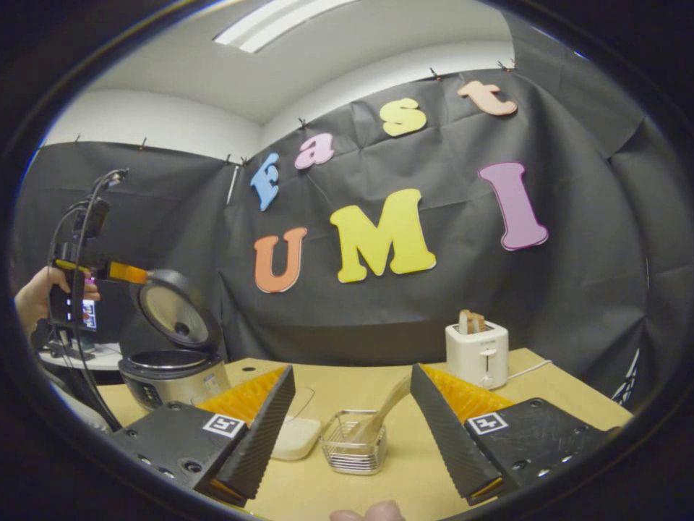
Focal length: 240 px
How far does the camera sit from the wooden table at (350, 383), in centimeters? 62.4 cm
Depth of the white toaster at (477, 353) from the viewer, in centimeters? 39.9 cm
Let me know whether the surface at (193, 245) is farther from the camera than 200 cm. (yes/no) no
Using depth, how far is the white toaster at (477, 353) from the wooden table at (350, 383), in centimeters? 39.9 cm
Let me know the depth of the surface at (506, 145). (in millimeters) 577 mm
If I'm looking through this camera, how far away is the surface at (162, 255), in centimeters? 101.8 cm
